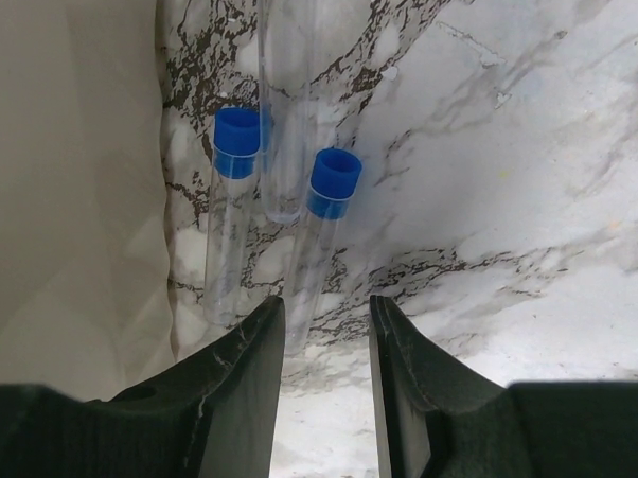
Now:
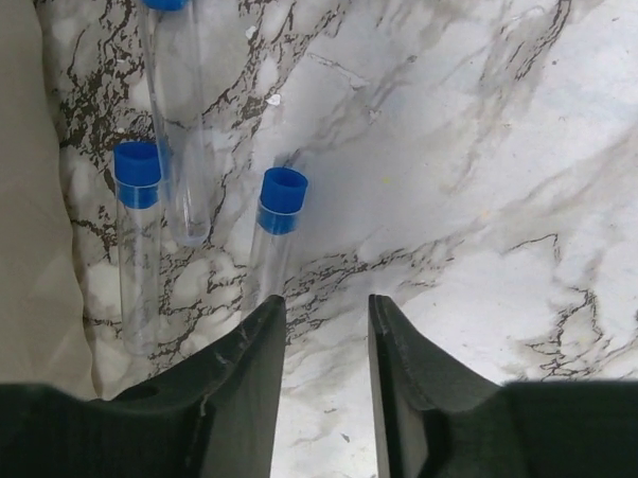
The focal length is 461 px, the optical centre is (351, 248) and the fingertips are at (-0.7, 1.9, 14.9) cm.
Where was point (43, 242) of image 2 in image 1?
[140, 202]
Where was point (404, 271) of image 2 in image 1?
[506, 276]
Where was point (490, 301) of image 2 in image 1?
[601, 322]
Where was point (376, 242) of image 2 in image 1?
[480, 241]
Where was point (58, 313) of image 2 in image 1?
[147, 273]
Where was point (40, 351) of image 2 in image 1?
[129, 308]
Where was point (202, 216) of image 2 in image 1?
[296, 192]
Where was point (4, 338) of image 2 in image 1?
[96, 293]
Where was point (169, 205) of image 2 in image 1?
[263, 177]
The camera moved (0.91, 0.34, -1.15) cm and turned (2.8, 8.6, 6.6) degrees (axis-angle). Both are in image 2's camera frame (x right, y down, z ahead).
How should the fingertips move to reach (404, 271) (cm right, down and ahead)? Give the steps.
Match in image 1: (506, 276)
Lens distortion: small
Without the rotation = (506, 276) rotated by (-2.8, -8.6, -6.6) degrees = (436, 284)
Disparity in x = 436 − 404 = 32 px
Pixels from centre = 436 − 351 = 85 px
Depth = (focal length × move right − pixels from centre × move ahead) ÷ disparity = (461 × 0.91 − 85 × (-1.15)) ÷ 32 = (419.51 − (-97.75)) ÷ 32 = 517.26 ÷ 32 = 16.2 cm
Right of the camera = (x − centre x) × depth ÷ focal length = (404 − 351) × 16.2 ÷ 461 = 1.9 cm
Down from the camera = (y − centre y) × depth ÷ focal length = (271 − 248) × 16.2 ÷ 461 = 0.8 cm
From the fingertips = (right, down, depth) − fingertips = (1.9, 0.8, 16.2) − (-0.7, 1.9, 14.9) = (2.6, -1.1, 1.3) cm
If I closed now, would that point be between the fingertips? no
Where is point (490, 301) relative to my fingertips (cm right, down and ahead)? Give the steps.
Match in image 1: (601, 322)
Lens distortion: small
Without the rotation = (601, 322) rotated by (-2.8, -8.6, -6.6) degrees = (527, 316)
Disparity in x = 527 − 490 = 37 px
Pixels from centre = 527 − 351 = 176 px
Depth = (focal length × move right − pixels from centre × move ahead) ÷ disparity = (461 × 0.91 − 176 × (-1.15)) ÷ 37 = (419.51 − (-202.4)) ÷ 37 = 621.91 ÷ 37 = 16.8 cm
Right of the camera = (x − centre x) × depth ÷ focal length = (490 − 351) × 16.8 ÷ 461 = 5.1 cm
Down from the camera = (y − centre y) × depth ÷ focal length = (301 − 248) × 16.8 ÷ 461 = 1.9 cm
From the fingertips = (right, down, depth) − fingertips = (5.1, 1.9, 16.8) − (-0.7, 1.9, 14.9) = (5.8, 0.0, 1.9) cm
If I closed now, would that point be between the fingertips? no
